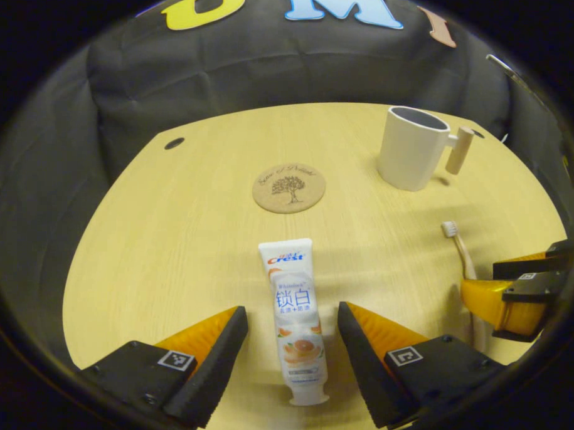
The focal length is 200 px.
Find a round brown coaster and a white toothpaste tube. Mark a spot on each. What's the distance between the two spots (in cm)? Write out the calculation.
Round brown coaster: pixel (289, 185), depth: about 24.4 cm
White toothpaste tube: pixel (286, 256), depth: about 17.2 cm
Gap across the image: about 8.4 cm
Depth gap = 24.4 - 17.2 = 7.2 cm
Distance = sqrt(gap across the image^2 + depth gap^2) = sqrt(8.4^2 + 7.2^2) = 11.1 cm
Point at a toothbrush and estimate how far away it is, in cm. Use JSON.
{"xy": [448, 226], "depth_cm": 17.7}
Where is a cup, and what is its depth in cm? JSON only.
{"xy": [417, 136], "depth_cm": 16.4}
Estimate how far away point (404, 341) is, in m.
0.075
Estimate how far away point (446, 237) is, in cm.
17.4
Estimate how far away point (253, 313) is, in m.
0.151
